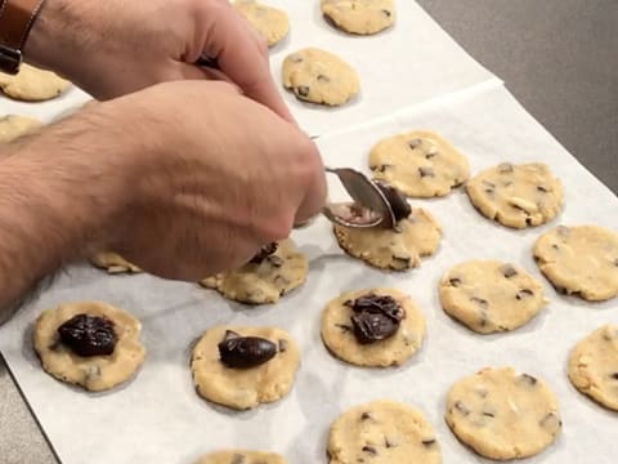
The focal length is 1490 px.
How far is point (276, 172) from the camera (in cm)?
74.8
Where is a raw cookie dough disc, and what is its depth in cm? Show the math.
Pixel: (95, 364)
Endpoints: (34, 338), (143, 356)
Span in pixels = √((143 − 34)² + (356 − 338)²) = 110 px
Actual span ≈ 6.4 cm
Distance = focal length × actual span ÷ span in pixels = 1490 × 6.4 ÷ 110 = 86.7 cm
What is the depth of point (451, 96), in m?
1.036
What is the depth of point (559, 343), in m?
0.896
